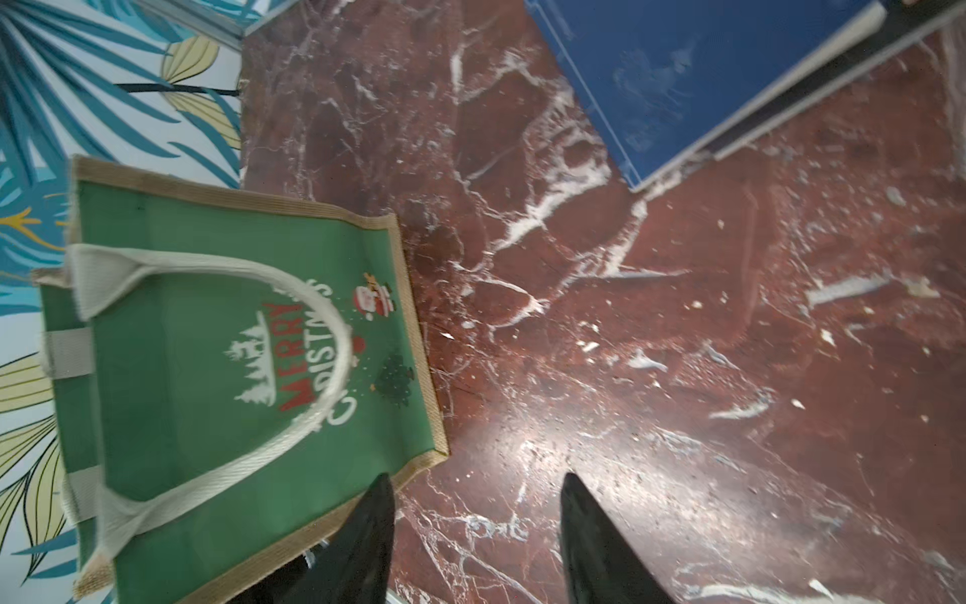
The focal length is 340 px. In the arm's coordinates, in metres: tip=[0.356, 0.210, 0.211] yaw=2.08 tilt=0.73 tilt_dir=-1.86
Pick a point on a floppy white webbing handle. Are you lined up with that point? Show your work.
Floppy white webbing handle: pixel (108, 271)
Going straight down, the gripper lands at: (612, 376)
Error right in the picture: about -0.220 m
Error up in the picture: about 0.066 m
Picture right, in the arm's axes = (cos(yaw), sin(yaw)) = (cos(2.08), sin(2.08)) = (-0.487, 0.873)
Picture up, in the arm's axes = (-sin(yaw), cos(yaw)) = (-0.873, -0.487)
Move = error right * picture right + error up * picture up = -0.220 * (-0.487, 0.873) + 0.066 * (-0.873, -0.487) = (0.050, -0.224) m
Target = tip + move = (0.356, 0.210) + (0.050, -0.224) = (0.406, -0.014) m
Length of the move = sqrt(0.050^2 + (-0.224)^2) = 0.230 m
Lined up (within 0.02 m)? 0.230 >= 0.02, so no
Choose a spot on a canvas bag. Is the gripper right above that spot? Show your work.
Canvas bag: pixel (239, 366)
Going straight down, the gripper lands at: (612, 376)
Error right in the picture: about -0.207 m
Error up in the picture: about 0.011 m
Picture right, in the arm's axes = (cos(yaw), sin(yaw)) = (cos(2.08), sin(2.08)) = (-0.487, 0.873)
Picture up, in the arm's axes = (-sin(yaw), cos(yaw)) = (-0.873, -0.487)
Move = error right * picture right + error up * picture up = -0.207 * (-0.487, 0.873) + 0.011 * (-0.873, -0.487) = (0.091, -0.186) m
Target = tip + move = (0.356, 0.210) + (0.091, -0.186) = (0.447, 0.024) m
Length of the move = sqrt(0.091^2 + (-0.186)^2) = 0.207 m
Lined up (within 0.02 m)? 0.207 >= 0.02, so no
